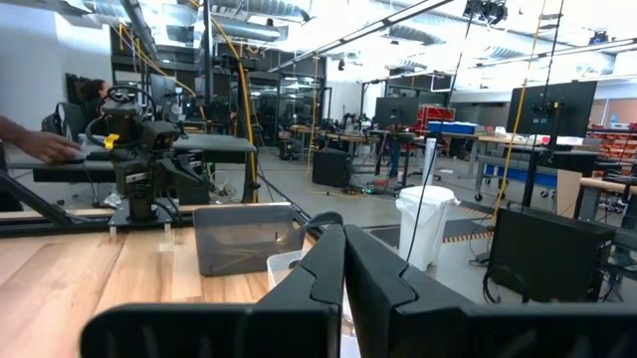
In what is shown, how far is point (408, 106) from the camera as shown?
454.3cm

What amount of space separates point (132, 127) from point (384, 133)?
14.790 feet

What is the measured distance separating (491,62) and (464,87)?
51.1 cm

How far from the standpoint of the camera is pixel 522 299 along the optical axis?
2.136 meters

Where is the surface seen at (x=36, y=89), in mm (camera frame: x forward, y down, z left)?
(4280, -1239, 3776)

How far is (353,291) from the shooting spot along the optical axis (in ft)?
0.291

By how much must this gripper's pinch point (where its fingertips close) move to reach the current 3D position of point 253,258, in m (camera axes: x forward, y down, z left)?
(0.453, 0.117, 0.121)

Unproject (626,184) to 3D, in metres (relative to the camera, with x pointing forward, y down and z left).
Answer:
(2.231, 0.025, -2.177)

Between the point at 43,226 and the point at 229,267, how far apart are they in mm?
429

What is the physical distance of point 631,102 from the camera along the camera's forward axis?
14.488ft

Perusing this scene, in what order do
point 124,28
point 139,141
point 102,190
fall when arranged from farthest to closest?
point 124,28
point 102,190
point 139,141

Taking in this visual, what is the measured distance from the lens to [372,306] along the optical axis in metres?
0.073

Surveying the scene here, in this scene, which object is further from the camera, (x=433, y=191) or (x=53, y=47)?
(x=53, y=47)

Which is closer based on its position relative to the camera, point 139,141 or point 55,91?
point 139,141

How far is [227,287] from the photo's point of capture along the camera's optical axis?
51.0 centimetres

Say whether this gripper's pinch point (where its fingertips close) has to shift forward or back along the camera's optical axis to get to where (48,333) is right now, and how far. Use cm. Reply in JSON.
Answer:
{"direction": "forward", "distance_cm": 26.9}

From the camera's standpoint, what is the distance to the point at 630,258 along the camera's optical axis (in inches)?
83.39

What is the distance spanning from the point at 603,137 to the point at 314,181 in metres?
3.726

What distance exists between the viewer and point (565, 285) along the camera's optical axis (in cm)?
199.9

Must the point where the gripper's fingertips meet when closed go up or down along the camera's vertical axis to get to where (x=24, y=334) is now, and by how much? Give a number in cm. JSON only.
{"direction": "down", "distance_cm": 16.3}

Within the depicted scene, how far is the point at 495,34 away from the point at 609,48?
1.508 metres

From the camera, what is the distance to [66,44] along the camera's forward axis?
445.3 cm

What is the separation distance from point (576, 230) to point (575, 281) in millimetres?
320

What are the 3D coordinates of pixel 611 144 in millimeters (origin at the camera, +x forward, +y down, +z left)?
(2804, -320, -2606)

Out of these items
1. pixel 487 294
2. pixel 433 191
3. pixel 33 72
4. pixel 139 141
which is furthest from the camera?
pixel 33 72

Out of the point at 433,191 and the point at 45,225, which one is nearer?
the point at 45,225

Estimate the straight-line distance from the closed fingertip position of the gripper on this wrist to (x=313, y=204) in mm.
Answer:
4022
